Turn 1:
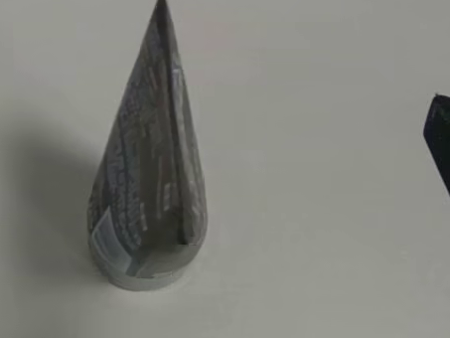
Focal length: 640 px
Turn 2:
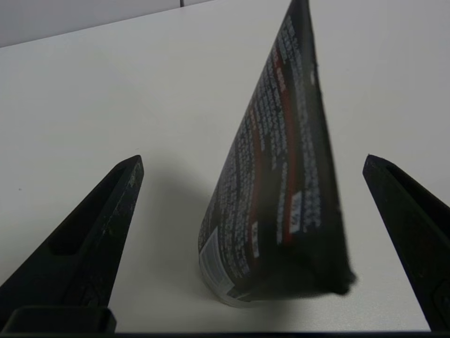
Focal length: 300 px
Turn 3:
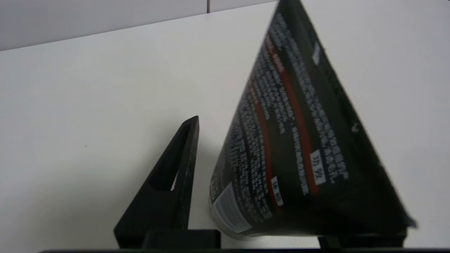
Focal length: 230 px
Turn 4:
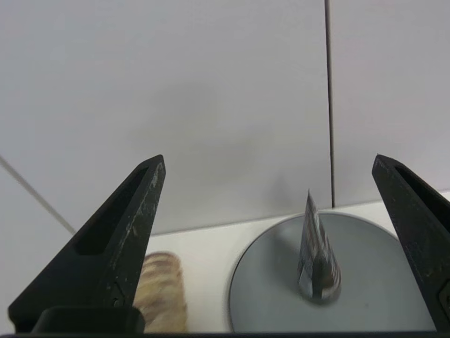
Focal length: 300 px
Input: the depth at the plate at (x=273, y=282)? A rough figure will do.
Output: about 38 cm
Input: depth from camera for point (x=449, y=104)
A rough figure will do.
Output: about 32 cm
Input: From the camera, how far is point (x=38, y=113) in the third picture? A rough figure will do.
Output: about 20 cm
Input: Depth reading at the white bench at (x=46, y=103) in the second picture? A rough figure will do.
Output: about 22 cm
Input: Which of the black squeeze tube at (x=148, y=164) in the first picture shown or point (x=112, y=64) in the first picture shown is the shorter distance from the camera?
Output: the black squeeze tube at (x=148, y=164) in the first picture shown
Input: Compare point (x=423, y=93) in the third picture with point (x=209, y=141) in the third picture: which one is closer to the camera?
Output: point (x=209, y=141) in the third picture
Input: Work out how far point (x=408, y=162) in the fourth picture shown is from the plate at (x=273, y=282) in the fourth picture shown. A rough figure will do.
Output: about 23 cm
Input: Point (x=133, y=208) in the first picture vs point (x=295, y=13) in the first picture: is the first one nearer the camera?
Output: yes
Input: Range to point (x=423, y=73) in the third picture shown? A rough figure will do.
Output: about 27 cm
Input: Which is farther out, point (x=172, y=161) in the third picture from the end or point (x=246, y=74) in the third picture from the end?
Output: point (x=246, y=74) in the third picture from the end
